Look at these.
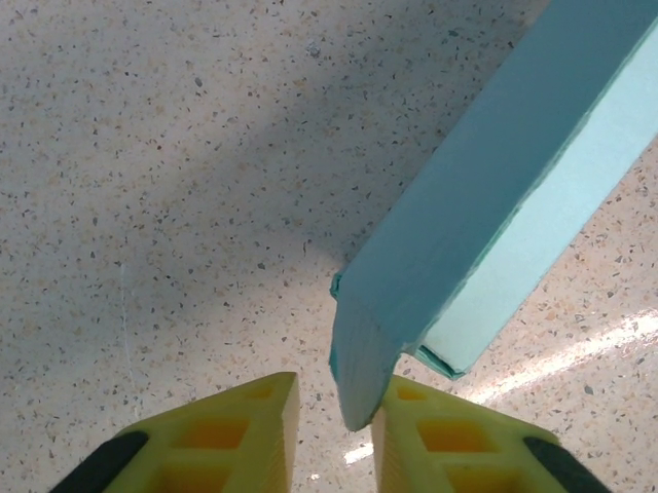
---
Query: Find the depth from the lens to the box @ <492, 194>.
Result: 75 mm
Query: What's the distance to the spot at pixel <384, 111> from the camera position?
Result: 206 mm
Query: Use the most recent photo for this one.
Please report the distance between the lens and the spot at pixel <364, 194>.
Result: 207 mm
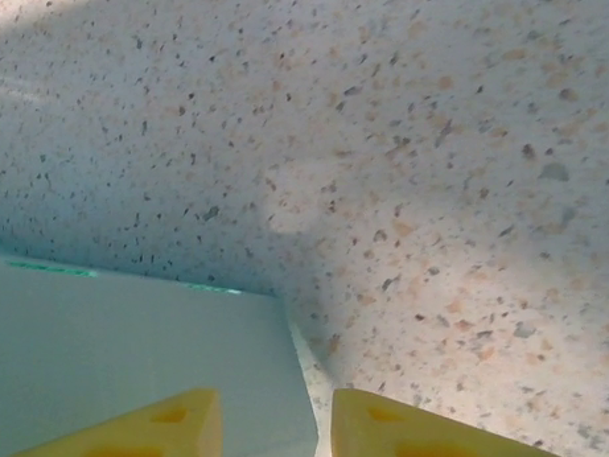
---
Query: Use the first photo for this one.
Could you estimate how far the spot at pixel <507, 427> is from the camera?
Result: 65 mm
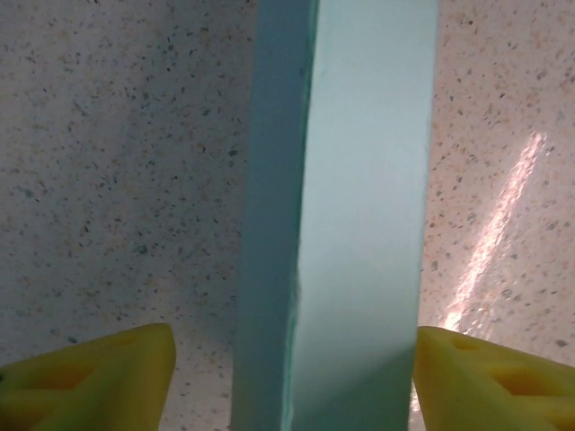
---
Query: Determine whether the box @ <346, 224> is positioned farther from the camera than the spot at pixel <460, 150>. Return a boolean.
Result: false
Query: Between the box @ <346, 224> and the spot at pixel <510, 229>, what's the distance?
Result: 141 mm
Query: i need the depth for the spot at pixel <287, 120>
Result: 78 mm
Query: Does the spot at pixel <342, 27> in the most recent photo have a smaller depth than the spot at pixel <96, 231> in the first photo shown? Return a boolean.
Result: true
